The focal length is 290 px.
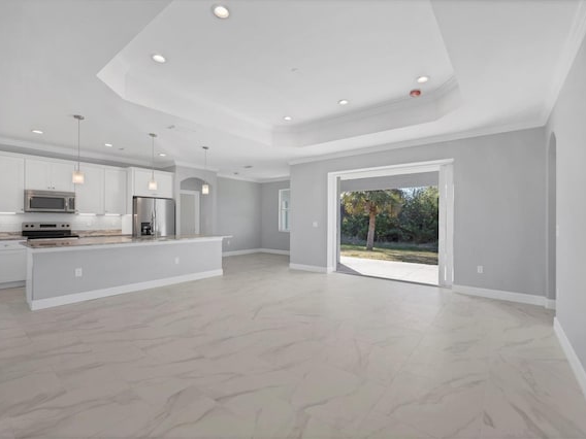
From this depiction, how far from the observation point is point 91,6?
7.14 feet

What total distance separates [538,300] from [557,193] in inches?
77.8

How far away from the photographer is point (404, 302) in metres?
4.36

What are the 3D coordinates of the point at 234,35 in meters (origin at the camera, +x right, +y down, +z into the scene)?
(-0.54, -1.72, 2.78)

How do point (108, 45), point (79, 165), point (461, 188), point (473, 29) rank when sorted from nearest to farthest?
point (473, 29)
point (108, 45)
point (461, 188)
point (79, 165)

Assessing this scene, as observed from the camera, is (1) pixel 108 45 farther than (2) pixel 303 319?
No

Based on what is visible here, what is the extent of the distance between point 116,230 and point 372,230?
9.04 meters

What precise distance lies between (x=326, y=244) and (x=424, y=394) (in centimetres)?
466

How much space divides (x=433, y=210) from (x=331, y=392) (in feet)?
34.7

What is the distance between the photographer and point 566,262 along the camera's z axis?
2.73 meters

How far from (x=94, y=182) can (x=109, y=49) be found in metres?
4.78

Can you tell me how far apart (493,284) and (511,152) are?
2097mm

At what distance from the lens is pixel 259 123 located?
5.40 meters

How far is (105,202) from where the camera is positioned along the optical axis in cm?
677

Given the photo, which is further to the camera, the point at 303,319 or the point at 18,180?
the point at 18,180

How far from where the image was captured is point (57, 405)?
2.02 metres

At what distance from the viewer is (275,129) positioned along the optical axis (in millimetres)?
5753

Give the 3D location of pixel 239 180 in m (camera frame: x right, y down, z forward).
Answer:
(-1.82, -1.34, 10.28)

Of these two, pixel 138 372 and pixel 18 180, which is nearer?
pixel 138 372

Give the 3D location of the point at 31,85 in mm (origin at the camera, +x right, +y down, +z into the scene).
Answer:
(-2934, -1516, 3426)

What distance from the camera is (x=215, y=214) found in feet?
29.5

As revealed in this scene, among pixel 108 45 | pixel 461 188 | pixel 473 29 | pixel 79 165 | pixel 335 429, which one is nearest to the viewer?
pixel 335 429

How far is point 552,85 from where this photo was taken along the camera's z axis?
307 cm
